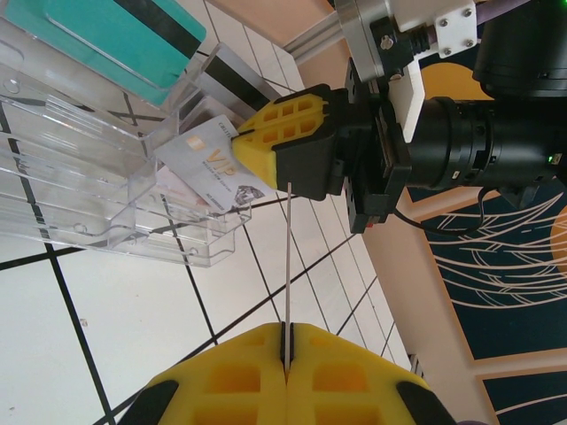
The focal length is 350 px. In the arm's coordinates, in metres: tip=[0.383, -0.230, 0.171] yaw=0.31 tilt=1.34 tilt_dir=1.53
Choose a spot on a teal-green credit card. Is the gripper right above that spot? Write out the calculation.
Teal-green credit card: pixel (140, 43)
Going straight down, the gripper lands at: (4, 409)
Offset right in the picture ~ -0.051 m (measured in the arm's xy plane; from this camera angle, the point appears right of the landing spot)
Offset up in the picture ~ 0.159 m
Picture right, in the arm's axes = (cos(yaw), sin(yaw)) = (cos(0.31), sin(0.31)) = (0.952, 0.305)
Picture up, in the arm's axes = (-sin(yaw), cos(yaw)) = (-0.305, 0.952)
Move = offset right * picture right + offset up * picture up = -0.051 * (0.952, 0.305) + 0.159 * (-0.305, 0.952) = (-0.097, 0.136) m
Goal = tip + move = (0.383, -0.230) + (-0.097, 0.136) = (0.286, -0.094) m
Distance to move = sqrt((-0.097)**2 + 0.136**2) = 0.167 m
Lined up (within 0.02 m)? 0.167 >= 0.02, so no
